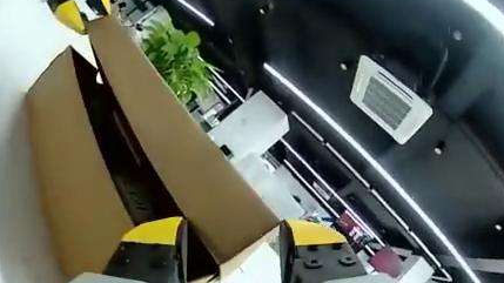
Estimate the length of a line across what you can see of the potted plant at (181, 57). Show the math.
True size ≈ 33.1 cm
Edge pixels: (155, 22), (207, 92)
Size in the image = √((207 - 155)² + (92 - 22)²) = 87 px
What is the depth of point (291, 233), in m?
0.090
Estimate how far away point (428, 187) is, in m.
2.580
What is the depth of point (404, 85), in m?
1.855
